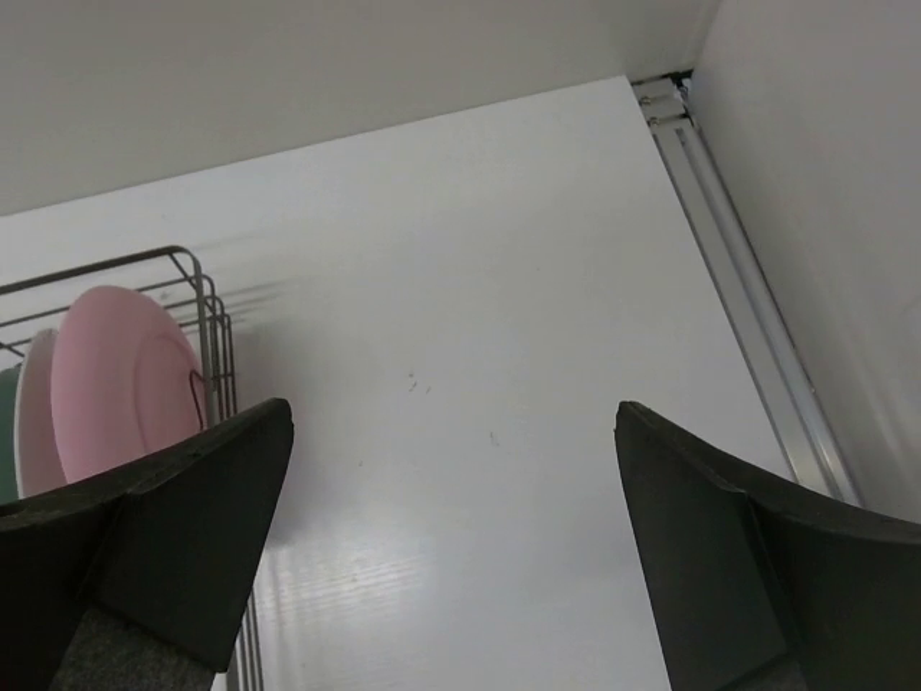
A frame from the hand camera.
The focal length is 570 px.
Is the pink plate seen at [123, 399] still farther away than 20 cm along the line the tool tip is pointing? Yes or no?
No.

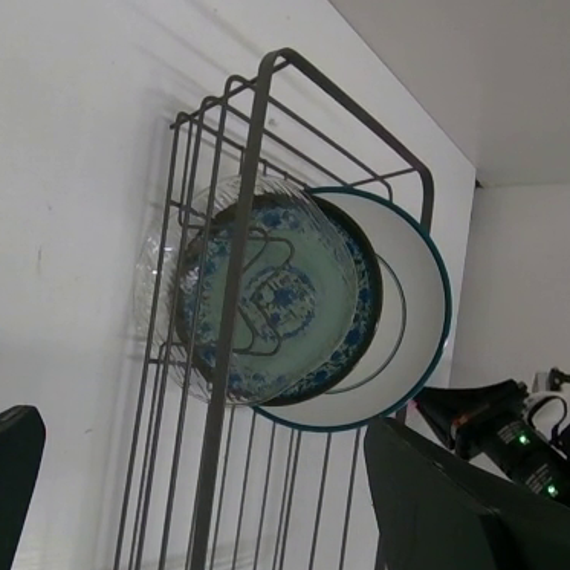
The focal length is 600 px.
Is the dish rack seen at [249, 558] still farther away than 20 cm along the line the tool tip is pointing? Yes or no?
No.

